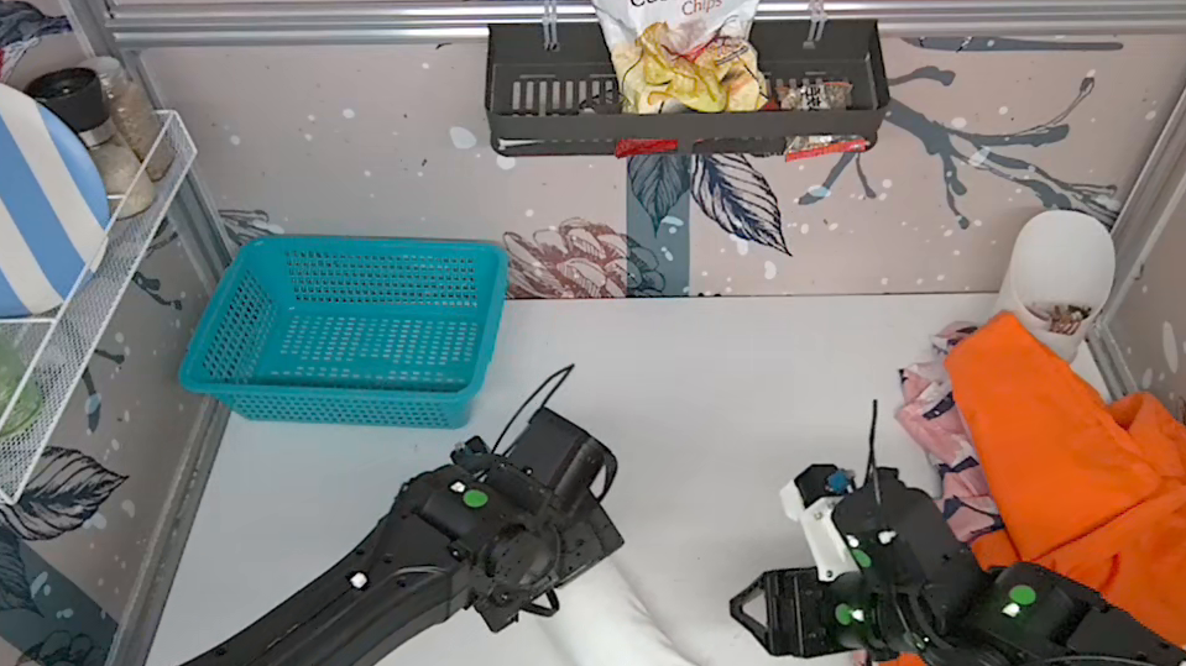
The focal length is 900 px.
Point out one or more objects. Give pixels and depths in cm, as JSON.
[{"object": "beige spice jar", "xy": [135, 156], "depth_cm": 86.9}, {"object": "white mannequin head", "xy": [1061, 267], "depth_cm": 112.3}, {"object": "dark lid spice jar", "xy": [74, 92], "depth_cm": 80.5}, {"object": "black wire hanging basket", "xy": [554, 87], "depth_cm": 95.9}, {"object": "aluminium frame crossbar", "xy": [119, 14], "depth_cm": 94.0}, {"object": "teal plastic basket", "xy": [385, 333], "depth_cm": 121.4}]
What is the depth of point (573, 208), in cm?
119.1
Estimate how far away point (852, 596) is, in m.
0.673
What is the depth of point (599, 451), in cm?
66.6
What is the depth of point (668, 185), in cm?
116.4
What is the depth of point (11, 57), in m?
0.849
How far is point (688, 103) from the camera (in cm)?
88.0
